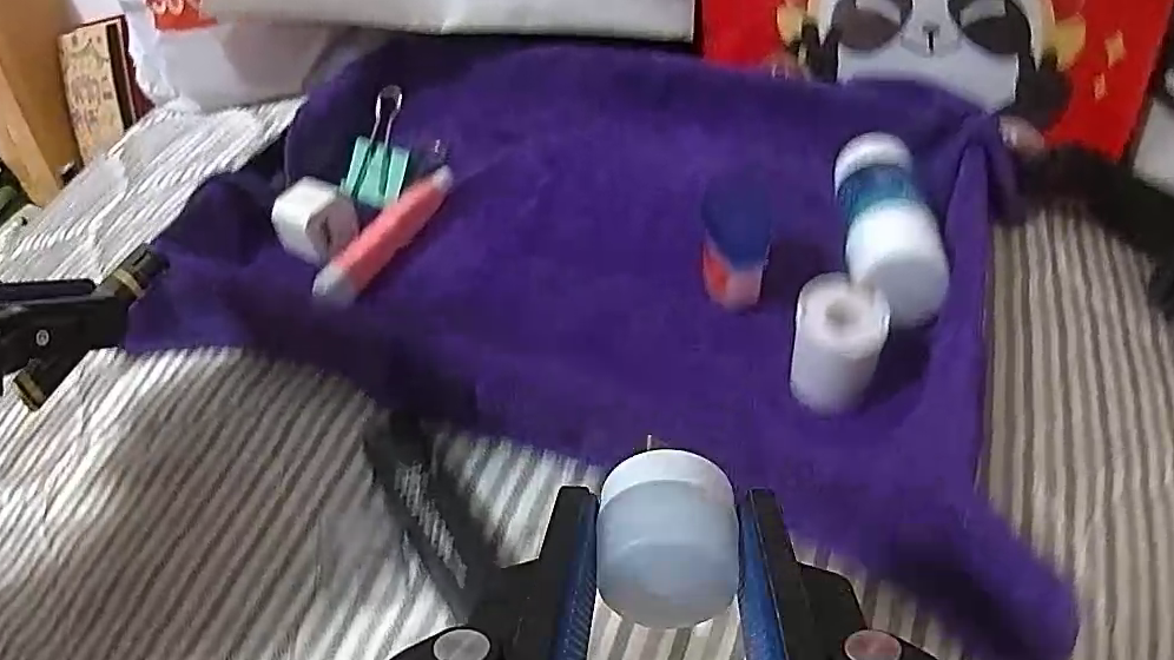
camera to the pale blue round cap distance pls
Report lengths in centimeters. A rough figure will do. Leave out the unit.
10

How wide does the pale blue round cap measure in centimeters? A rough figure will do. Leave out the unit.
2

